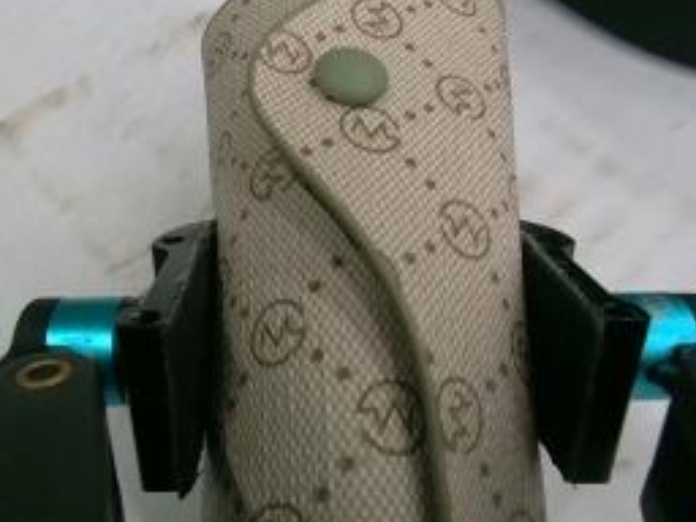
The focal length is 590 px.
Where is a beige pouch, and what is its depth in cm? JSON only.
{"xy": [376, 477], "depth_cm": 7.1}
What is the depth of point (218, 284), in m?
0.09
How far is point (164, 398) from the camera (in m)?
0.07
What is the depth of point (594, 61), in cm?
18.0
